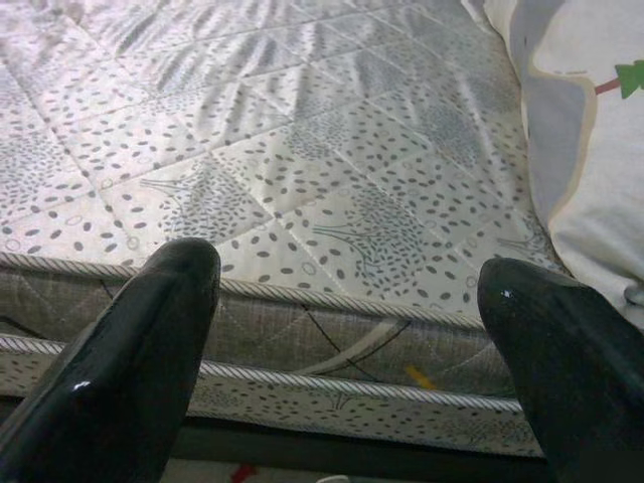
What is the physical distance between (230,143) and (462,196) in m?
0.22

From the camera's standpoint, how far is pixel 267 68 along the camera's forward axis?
478mm

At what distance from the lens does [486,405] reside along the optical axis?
31.5 centimetres

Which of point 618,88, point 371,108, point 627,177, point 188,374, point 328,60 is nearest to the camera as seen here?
point 188,374

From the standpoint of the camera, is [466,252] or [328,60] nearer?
[466,252]

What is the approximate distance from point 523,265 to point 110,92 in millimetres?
441

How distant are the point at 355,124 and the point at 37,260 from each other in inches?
11.85

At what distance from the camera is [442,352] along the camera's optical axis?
0.29 metres

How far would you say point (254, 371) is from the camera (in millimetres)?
300

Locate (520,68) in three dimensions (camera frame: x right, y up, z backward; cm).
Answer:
(24.6, 22.3, -52.4)

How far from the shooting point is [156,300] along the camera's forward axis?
2.73 inches

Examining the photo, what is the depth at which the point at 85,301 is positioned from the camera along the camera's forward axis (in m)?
0.28

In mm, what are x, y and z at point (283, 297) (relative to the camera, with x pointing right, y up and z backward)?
(-31, -37, -277)

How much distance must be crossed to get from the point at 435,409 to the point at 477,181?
0.21m

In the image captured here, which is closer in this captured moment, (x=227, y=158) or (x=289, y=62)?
(x=227, y=158)

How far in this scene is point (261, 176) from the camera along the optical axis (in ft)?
1.16

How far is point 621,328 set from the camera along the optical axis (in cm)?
6.5

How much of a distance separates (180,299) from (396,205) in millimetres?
292

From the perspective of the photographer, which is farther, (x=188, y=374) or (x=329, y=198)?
(x=329, y=198)

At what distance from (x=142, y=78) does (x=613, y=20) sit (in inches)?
17.41

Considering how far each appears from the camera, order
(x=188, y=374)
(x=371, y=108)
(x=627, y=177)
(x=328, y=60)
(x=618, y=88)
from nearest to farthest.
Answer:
(x=188, y=374) < (x=627, y=177) < (x=618, y=88) < (x=371, y=108) < (x=328, y=60)

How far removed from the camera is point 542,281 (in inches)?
3.21

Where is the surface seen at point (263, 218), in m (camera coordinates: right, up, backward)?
(-0.051, 0.018, -0.320)
